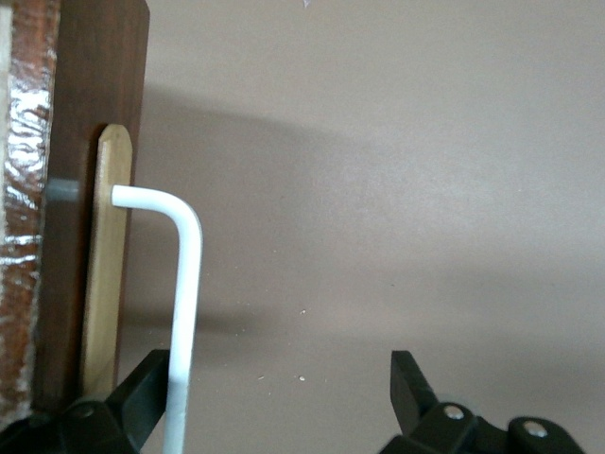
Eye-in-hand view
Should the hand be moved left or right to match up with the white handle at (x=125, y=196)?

The side of the gripper that the white handle at (x=125, y=196) is on is the left.

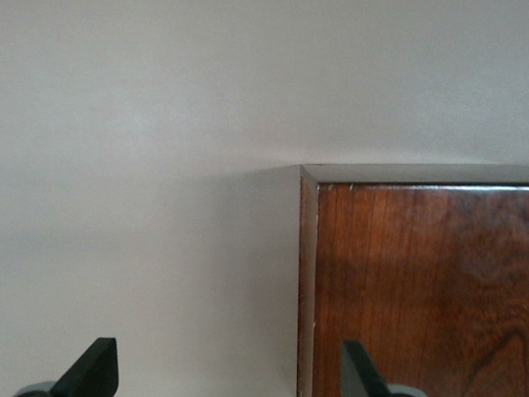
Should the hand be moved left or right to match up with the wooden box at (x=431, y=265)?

The side of the gripper that the wooden box at (x=431, y=265) is on is the right.

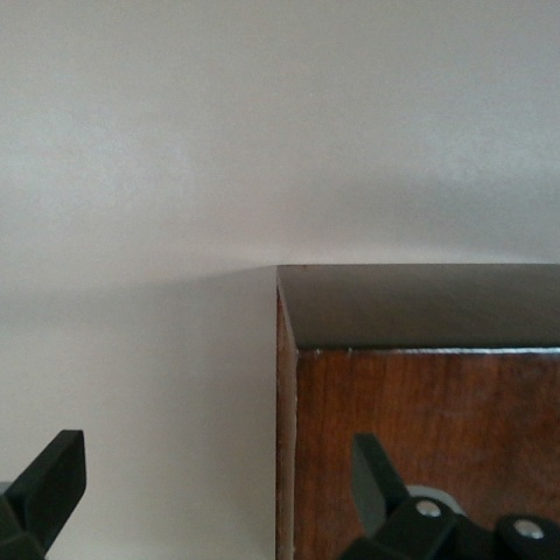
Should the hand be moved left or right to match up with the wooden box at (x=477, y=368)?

The side of the gripper that the wooden box at (x=477, y=368) is on is the right.

